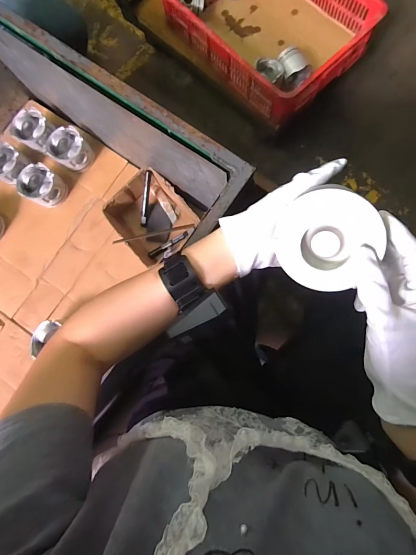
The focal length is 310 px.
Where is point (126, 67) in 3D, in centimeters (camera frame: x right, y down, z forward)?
(-32.9, -86.0, 117.5)

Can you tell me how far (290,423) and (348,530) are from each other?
0.450 ft

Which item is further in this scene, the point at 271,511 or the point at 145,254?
the point at 145,254

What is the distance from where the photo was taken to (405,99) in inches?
43.41

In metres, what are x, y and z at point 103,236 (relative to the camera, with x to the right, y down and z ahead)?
(-0.278, -0.120, 0.826)

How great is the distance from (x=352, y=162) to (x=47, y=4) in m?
1.046

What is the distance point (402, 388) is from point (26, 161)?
0.917 metres

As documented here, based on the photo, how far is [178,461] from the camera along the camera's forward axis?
25.2 centimetres

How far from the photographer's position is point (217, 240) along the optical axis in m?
0.349

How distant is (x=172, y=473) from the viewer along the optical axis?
24.4 cm

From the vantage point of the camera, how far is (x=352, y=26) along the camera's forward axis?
3.009 ft

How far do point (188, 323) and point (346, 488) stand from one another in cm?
19.3

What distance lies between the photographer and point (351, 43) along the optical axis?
84.5 cm

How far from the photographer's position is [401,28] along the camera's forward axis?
108.8 centimetres

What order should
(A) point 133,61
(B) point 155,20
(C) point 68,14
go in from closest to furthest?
(C) point 68,14 < (B) point 155,20 < (A) point 133,61

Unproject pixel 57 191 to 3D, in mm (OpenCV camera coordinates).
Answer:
(-389, -233, 790)

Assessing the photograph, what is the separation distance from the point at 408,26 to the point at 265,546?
63.62 inches

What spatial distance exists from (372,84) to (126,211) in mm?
1050

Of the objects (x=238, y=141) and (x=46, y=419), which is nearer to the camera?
(x=46, y=419)

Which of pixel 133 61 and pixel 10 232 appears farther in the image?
pixel 133 61

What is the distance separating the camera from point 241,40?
98.9cm

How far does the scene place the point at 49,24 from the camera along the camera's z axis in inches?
29.76

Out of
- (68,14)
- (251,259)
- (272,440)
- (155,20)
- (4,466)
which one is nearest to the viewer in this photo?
(4,466)
